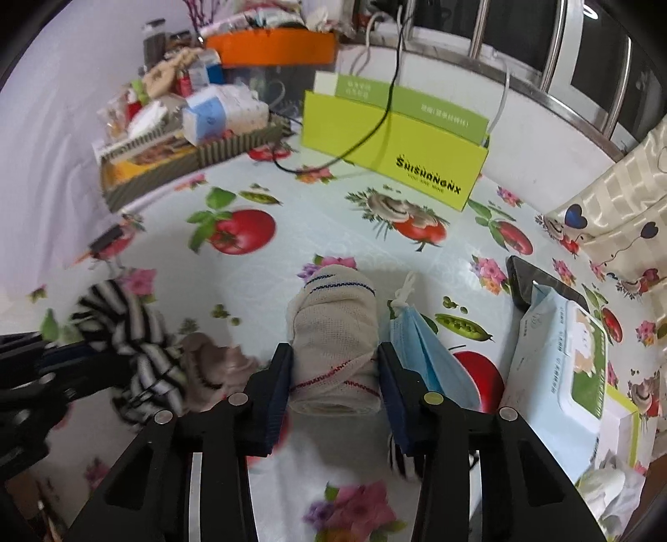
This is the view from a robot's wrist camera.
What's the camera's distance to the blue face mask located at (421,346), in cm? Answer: About 14.6cm from the camera.
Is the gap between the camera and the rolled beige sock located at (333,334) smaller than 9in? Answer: yes
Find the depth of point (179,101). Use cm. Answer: It's about 40.2cm away.
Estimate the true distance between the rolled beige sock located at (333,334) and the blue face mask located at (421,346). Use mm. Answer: 67mm
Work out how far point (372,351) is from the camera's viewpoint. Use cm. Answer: About 10.9cm from the camera.
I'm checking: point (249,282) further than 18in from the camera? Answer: no
